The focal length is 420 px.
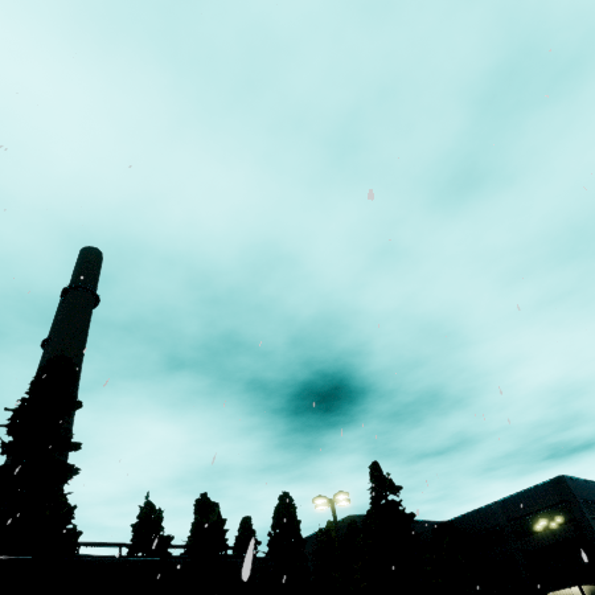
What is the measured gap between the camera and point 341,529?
152ft

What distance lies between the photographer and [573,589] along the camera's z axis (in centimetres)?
3480

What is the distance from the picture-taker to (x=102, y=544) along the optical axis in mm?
9853

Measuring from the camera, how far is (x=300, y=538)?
3678 centimetres

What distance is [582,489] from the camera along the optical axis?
46.4 m

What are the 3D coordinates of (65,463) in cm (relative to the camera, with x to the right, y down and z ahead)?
(-1173, 834, 2029)

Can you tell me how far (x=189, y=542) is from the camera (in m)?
37.3

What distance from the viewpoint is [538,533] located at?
149 ft

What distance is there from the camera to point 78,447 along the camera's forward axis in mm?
21518

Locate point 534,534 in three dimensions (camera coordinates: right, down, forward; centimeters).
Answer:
(2534, 2569, 4556)

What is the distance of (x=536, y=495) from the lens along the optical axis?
4680 centimetres
